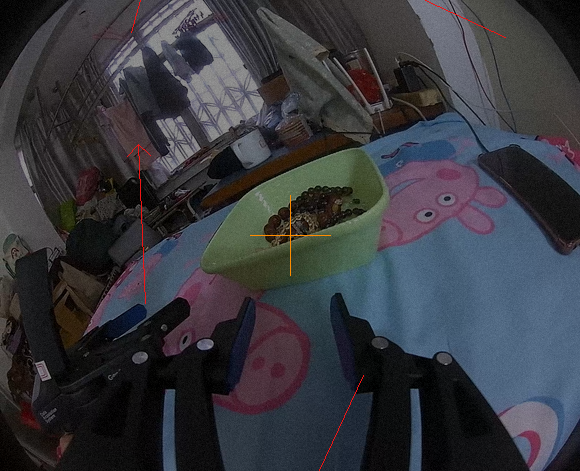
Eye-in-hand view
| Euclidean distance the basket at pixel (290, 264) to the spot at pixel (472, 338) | 129 mm |
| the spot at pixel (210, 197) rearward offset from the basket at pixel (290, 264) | 408 mm |
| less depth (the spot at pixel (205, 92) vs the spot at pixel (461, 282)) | the spot at pixel (461, 282) |
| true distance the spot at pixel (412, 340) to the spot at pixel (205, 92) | 2362 mm |
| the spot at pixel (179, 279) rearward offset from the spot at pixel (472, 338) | 240 mm |
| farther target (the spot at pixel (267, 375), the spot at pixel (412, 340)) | the spot at pixel (267, 375) |
